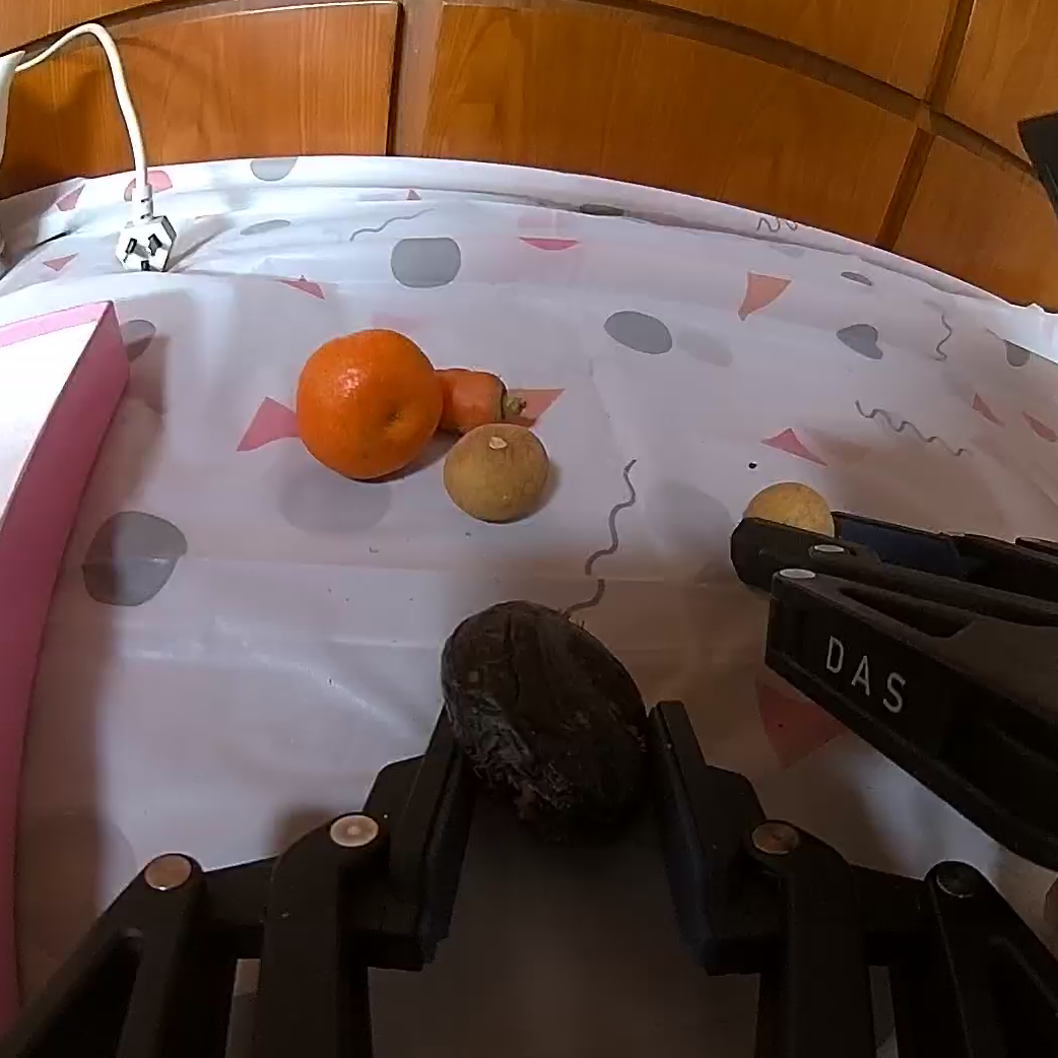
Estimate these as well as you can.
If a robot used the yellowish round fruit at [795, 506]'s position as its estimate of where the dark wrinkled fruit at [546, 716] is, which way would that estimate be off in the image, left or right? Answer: Right
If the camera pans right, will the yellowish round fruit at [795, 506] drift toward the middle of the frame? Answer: Yes
